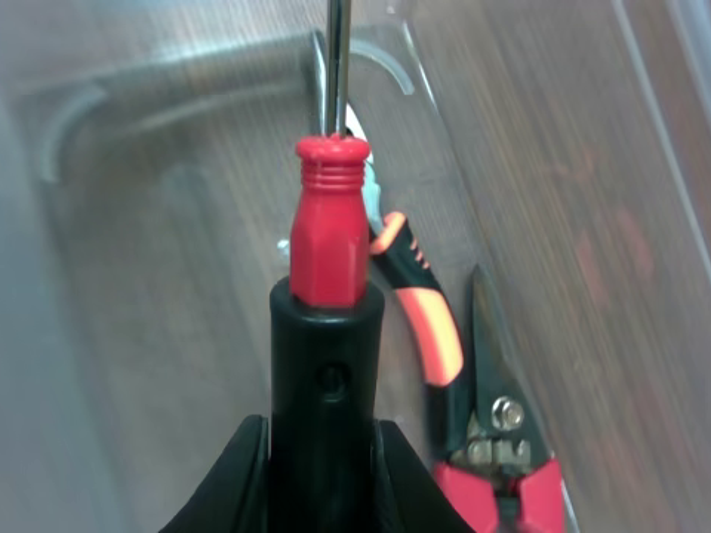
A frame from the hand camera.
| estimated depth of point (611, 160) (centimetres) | 23.6 |
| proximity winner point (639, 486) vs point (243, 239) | point (243, 239) |
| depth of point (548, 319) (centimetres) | 21.6 |
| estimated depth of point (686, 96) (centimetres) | 25.5 |
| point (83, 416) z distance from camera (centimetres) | 15.3 |
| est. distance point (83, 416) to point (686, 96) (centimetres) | 31.0 |
